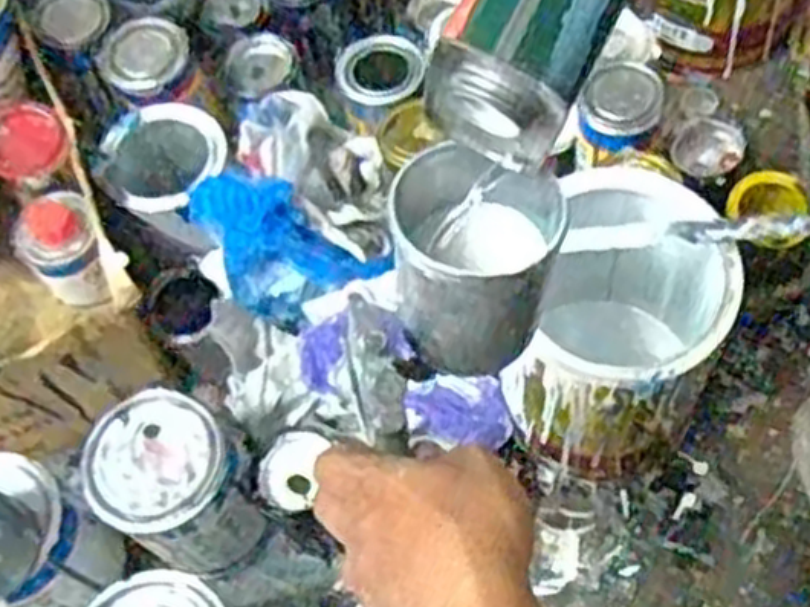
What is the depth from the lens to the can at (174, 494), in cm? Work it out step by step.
Opposite edges: (95, 423), (264, 536)
True size parallel to the image plane ≈ 15.3 cm
Size in pixels = sqrt((264 - 95)^2 + (536 - 423)^2) = 203 px
Focal length ≈ 1040 px
Depth = focal length * true size / size in pixels = 1040 * 15.3 / 203 = 78.4 cm
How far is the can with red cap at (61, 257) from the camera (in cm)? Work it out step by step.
Opposite edges: (48, 193), (77, 309)
True size parallel to the image plane ≈ 10.5 cm
Size in pixels = sqrt((77 - 48)^2 + (309 - 193)^2) = 120 px
Depth = focal length * true size / size in pixels = 1040 * 10.5 / 120 = 91.0 cm
